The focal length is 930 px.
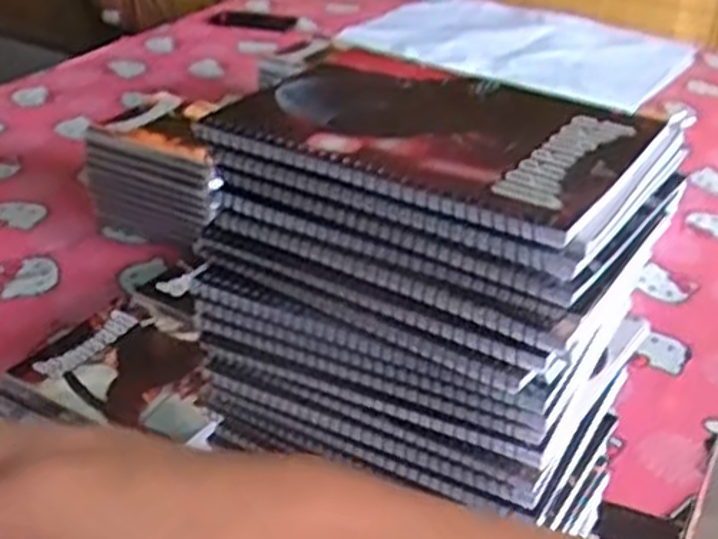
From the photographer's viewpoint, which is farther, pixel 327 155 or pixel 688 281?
pixel 688 281

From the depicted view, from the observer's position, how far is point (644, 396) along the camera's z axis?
3.091 feet

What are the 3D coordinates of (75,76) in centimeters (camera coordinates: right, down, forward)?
(-50.1, -34.0, 166.5)

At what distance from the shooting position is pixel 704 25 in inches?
83.22

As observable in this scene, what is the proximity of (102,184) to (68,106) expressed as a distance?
0.436 meters

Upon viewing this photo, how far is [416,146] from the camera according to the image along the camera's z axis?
0.445 m

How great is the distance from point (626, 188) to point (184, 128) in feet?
2.823

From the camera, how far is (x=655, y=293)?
1133 mm

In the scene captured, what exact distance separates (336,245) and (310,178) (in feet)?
0.115

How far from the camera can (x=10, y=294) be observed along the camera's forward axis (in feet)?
3.478

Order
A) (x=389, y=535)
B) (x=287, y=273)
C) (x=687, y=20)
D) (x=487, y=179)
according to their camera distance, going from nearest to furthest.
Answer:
(x=389, y=535)
(x=487, y=179)
(x=287, y=273)
(x=687, y=20)

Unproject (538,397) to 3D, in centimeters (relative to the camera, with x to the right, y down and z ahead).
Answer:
(8.1, 5.8, 41.8)

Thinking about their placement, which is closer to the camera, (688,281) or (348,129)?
(348,129)

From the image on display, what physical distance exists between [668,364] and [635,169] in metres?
0.628

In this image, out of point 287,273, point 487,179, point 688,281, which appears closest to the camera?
point 487,179

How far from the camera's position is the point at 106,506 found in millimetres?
286

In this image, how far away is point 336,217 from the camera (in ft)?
1.439

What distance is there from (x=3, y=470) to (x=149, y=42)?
1.670 meters

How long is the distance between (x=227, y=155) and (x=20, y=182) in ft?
3.131

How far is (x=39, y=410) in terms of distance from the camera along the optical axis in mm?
834

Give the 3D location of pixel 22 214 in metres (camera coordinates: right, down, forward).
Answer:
(-0.439, -0.072, 1.234)

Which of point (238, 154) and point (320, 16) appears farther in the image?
point (320, 16)

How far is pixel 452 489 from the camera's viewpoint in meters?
0.467
